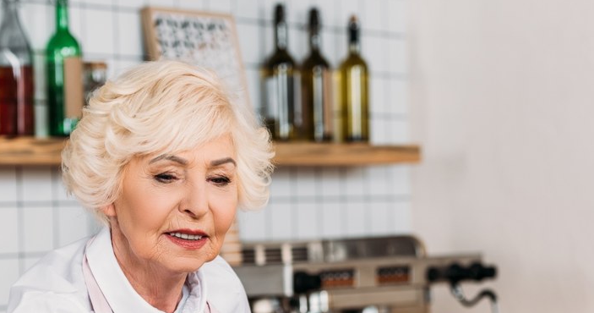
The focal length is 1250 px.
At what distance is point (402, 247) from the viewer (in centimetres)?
339

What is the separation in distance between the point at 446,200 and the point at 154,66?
196 centimetres

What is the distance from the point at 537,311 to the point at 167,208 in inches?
72.4

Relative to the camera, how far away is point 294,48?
3.46 metres

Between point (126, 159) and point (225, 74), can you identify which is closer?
point (126, 159)

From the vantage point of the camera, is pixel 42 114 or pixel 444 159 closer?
pixel 42 114

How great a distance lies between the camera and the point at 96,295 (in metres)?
1.75

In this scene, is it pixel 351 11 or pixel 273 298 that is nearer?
pixel 273 298

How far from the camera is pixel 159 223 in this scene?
174 centimetres

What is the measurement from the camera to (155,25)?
10.2ft

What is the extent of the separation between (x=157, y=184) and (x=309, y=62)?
65.4 inches

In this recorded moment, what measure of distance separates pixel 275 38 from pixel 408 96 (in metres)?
0.59

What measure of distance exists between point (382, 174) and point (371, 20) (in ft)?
1.49

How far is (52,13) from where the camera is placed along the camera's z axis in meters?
2.98

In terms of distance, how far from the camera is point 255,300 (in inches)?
112

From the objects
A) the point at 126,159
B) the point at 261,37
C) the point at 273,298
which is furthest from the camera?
the point at 261,37

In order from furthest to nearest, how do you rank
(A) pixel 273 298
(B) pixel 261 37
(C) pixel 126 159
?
(B) pixel 261 37, (A) pixel 273 298, (C) pixel 126 159

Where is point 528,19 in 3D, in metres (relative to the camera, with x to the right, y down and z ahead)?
(0.63, -0.37, 3.40)

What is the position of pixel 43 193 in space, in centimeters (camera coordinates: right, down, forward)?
(-60, 9, 296)

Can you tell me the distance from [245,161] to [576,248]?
1.67 meters

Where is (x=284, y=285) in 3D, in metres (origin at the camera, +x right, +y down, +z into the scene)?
(-0.03, 0.29, 2.80)

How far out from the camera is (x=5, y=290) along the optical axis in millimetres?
2873

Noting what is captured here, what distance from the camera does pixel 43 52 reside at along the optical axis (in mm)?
2930
